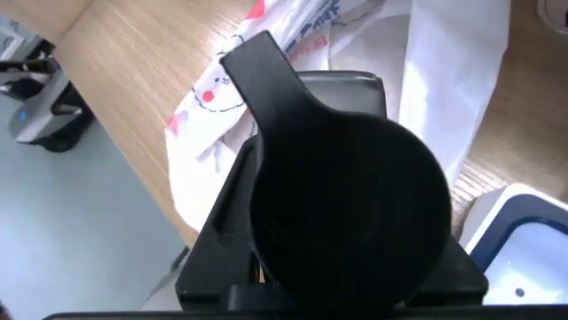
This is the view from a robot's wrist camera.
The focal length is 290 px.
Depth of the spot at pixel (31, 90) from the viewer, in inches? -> 57.1
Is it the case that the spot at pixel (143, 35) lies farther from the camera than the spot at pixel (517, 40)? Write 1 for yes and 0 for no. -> 1
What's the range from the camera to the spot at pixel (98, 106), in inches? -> 16.4
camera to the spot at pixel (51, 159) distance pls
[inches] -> 61.5
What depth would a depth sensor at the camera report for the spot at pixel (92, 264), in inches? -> 49.7
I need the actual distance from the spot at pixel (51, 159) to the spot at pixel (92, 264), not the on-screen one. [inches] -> 27.1
